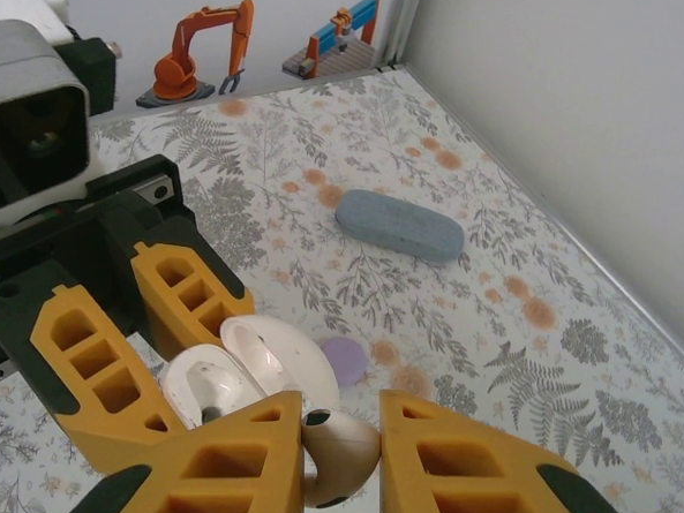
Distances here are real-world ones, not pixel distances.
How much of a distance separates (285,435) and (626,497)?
0.503m

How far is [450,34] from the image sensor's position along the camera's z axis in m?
0.781

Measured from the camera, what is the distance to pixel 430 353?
490 millimetres

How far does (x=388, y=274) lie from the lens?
0.541 meters

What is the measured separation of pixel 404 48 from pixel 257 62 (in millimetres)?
296

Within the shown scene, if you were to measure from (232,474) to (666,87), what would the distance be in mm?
645

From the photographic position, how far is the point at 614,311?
1.860ft

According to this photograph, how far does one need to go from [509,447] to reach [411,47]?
3.019 ft

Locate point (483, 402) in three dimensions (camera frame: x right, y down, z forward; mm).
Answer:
(145, 150, 468)

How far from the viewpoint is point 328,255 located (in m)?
0.543

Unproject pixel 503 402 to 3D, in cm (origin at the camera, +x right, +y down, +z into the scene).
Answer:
(16.7, 15.1, 47.1)

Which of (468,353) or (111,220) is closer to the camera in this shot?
(111,220)

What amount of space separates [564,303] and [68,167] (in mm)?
563

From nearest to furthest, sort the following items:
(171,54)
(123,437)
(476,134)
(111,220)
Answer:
(123,437), (111,220), (171,54), (476,134)

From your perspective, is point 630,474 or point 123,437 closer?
point 123,437

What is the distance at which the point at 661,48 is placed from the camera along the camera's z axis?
51.8 centimetres

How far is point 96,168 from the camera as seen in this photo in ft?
0.548

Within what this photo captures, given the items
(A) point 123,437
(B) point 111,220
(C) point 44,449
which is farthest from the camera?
(C) point 44,449

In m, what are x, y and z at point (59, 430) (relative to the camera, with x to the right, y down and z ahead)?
(-0.241, 0.149, 0.385)

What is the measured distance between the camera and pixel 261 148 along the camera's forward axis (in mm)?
630

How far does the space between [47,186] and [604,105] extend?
25.88 inches

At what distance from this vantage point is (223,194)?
0.571 m

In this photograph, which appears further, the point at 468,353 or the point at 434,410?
the point at 468,353
